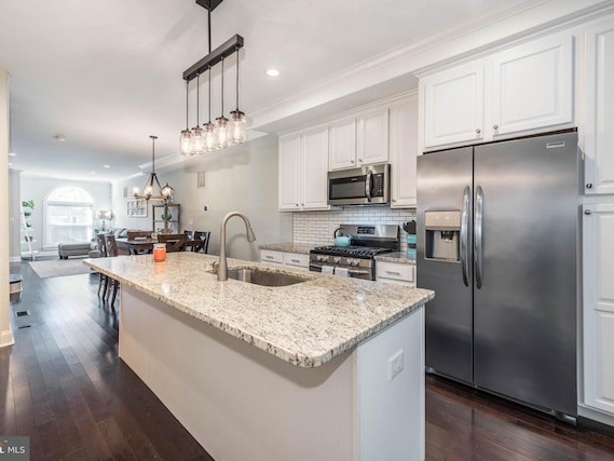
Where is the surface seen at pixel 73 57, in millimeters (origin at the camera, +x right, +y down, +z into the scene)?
(-1999, -1479, 2532)

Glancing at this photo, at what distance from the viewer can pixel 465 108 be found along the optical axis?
222 cm

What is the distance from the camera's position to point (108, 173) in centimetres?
900

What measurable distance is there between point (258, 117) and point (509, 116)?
108 inches

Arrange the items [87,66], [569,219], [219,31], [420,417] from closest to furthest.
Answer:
[420,417] → [569,219] → [219,31] → [87,66]

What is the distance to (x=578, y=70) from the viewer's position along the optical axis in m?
1.84

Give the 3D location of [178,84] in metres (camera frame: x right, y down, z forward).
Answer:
(-1.32, -1.50, 3.06)

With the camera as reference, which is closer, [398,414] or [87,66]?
[398,414]

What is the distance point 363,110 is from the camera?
10.3 feet

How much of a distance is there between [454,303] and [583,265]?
2.48ft

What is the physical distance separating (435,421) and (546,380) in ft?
2.34

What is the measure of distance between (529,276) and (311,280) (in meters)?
1.36

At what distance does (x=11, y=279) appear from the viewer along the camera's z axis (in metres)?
4.59

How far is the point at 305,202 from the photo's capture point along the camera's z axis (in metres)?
3.73

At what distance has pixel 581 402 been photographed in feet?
6.03

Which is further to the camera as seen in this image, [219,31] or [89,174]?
[89,174]

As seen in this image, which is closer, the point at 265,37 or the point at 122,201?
the point at 265,37

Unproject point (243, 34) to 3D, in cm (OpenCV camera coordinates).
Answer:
(-47, -146, 222)

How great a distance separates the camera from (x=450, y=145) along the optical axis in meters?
2.30

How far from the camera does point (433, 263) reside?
7.53 ft

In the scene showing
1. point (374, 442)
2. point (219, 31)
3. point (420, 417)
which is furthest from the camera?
point (219, 31)

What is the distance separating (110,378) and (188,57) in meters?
2.69

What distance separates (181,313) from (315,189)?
7.35ft
